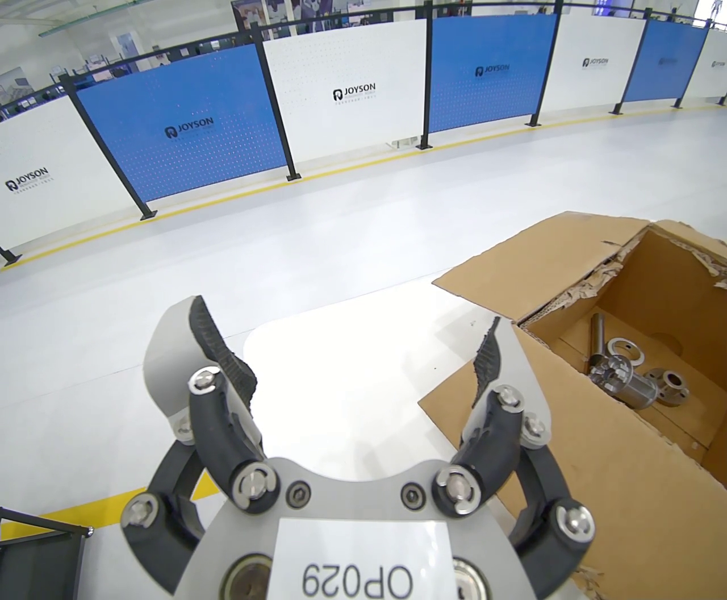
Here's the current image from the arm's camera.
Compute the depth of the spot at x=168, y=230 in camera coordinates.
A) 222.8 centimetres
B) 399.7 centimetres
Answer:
A
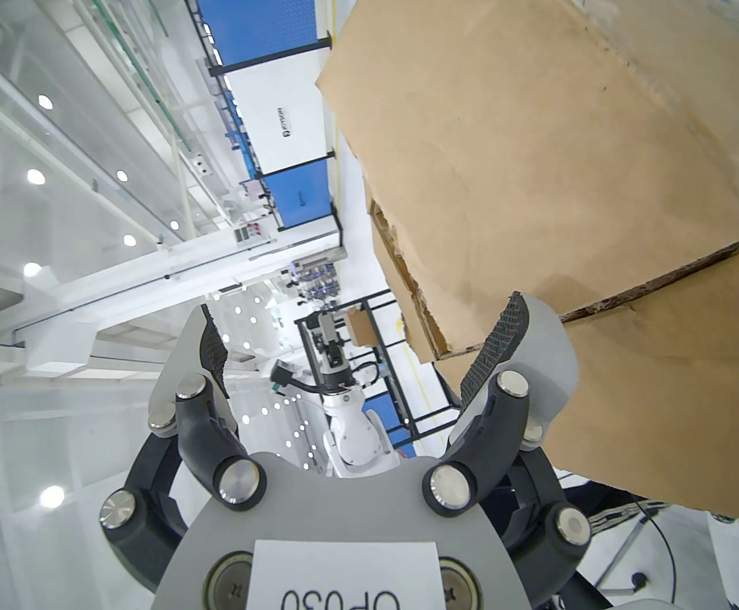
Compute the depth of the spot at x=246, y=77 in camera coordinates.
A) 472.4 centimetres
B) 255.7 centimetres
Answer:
B
